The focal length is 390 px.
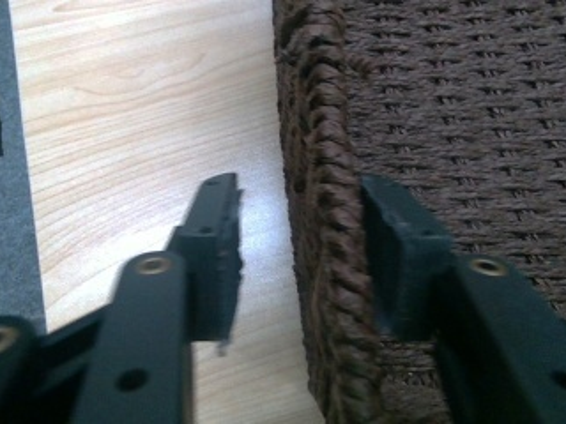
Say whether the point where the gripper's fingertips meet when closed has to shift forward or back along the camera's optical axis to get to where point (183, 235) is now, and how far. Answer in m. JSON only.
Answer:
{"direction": "back", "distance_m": 0.032}

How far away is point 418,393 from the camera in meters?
0.165

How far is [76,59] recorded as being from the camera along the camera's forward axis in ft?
0.732

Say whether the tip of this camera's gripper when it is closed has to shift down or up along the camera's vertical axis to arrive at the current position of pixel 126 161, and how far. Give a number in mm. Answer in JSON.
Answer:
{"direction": "up", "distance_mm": 29}

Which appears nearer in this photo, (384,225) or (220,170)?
(384,225)

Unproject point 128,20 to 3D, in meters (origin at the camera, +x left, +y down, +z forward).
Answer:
(0.095, -0.117, 0.231)

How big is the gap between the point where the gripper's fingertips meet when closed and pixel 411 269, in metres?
0.040

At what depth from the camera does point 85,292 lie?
18.4 cm

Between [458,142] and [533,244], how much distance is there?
0.062m

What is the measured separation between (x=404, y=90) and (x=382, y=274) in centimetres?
15.6

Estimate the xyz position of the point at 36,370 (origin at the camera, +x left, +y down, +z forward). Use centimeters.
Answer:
(3.9, 2.5, 5.9)

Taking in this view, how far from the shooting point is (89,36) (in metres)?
0.228

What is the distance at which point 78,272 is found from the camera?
7.34 inches

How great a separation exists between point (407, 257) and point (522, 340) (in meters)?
0.025

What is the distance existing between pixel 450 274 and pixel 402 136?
0.143m

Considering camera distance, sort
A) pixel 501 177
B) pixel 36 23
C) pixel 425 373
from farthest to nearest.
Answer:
pixel 36 23
pixel 501 177
pixel 425 373

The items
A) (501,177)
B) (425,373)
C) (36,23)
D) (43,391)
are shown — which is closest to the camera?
(43,391)

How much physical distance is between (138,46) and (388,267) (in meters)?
0.209

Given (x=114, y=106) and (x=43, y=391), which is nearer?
(x=43, y=391)

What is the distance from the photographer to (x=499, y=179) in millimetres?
198

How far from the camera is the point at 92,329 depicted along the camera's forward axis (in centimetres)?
6.9

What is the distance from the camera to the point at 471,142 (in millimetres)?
204

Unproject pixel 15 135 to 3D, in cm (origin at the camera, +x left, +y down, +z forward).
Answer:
(64.0, -18.4, 89.5)

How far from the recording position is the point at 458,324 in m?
0.069

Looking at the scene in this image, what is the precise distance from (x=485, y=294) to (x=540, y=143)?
0.177m

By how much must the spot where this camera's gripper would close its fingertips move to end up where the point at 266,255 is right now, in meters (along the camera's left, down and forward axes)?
(0.016, 0.019, 0.077)

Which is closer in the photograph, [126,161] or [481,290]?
[481,290]
